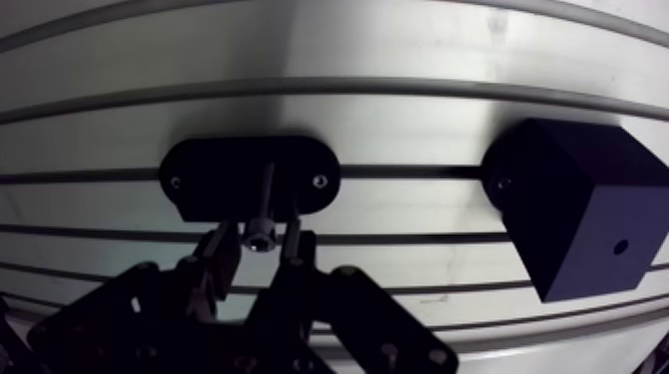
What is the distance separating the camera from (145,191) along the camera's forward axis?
0.22 meters

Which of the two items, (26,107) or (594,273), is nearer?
(594,273)

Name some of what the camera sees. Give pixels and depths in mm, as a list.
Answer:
- dark cube block [577, 209]: 144 mm

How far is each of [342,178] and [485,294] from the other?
15.3cm

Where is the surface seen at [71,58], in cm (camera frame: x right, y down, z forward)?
(-14.8, -7.9, 17.0)

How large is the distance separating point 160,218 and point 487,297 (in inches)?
9.69

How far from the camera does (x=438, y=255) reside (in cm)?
24.7

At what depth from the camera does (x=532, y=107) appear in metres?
0.19

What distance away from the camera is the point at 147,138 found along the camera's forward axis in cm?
20.1

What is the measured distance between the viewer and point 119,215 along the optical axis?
233 mm

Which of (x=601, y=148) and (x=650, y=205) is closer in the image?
(x=650, y=205)

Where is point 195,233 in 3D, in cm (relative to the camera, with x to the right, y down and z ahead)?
(-9.1, 2.4, 24.5)

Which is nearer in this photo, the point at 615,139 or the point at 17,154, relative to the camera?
the point at 615,139

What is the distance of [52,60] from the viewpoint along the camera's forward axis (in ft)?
0.55

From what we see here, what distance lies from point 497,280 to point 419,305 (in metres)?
0.06

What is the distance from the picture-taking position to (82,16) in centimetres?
16.2

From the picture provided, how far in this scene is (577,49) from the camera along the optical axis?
0.538 feet

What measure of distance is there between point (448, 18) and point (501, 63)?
37 mm
